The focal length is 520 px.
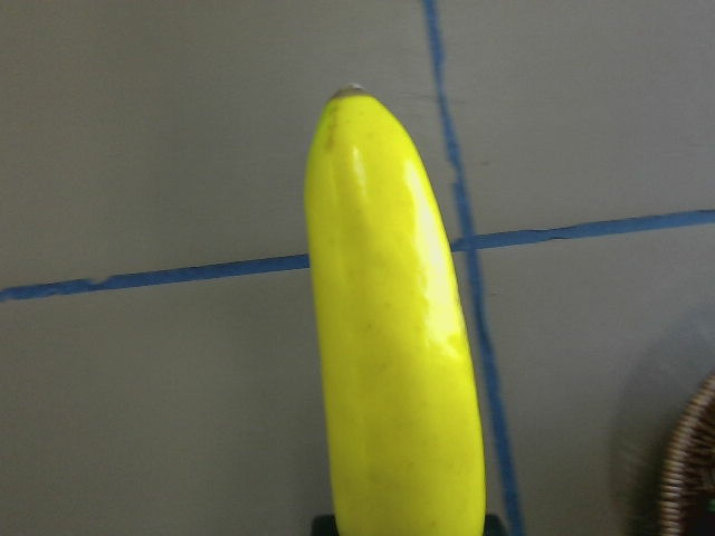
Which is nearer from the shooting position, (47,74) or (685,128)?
(685,128)

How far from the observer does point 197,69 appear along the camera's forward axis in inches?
15.77

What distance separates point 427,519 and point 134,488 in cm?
29.1

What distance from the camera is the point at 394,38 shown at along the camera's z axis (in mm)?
397

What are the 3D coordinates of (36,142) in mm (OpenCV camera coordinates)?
(-248, -95, 395)

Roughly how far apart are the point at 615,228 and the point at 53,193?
409 millimetres

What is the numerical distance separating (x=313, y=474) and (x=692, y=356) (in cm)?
26.0

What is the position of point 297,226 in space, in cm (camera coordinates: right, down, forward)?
(-4.4, -2.9, 37.1)

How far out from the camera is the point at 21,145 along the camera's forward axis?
39.6 centimetres

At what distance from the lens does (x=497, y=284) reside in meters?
0.355

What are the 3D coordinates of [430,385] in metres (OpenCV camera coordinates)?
(0.017, 0.029, 0.124)

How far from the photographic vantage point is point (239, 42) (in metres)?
0.403

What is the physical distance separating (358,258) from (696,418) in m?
0.264

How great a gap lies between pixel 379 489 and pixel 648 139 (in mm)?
351

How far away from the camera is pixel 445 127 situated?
38.0 cm

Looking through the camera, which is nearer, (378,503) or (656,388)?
(378,503)

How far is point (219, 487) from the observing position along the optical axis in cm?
33.9

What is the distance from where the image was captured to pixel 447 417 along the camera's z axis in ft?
0.406

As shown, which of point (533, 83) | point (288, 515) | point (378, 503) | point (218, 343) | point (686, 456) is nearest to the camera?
point (378, 503)

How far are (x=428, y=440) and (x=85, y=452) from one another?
1.033 ft

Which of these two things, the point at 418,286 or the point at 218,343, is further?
the point at 218,343

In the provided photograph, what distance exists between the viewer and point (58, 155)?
0.392 m

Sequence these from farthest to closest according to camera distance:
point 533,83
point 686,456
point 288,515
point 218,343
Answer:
point 533,83 > point 218,343 > point 288,515 > point 686,456
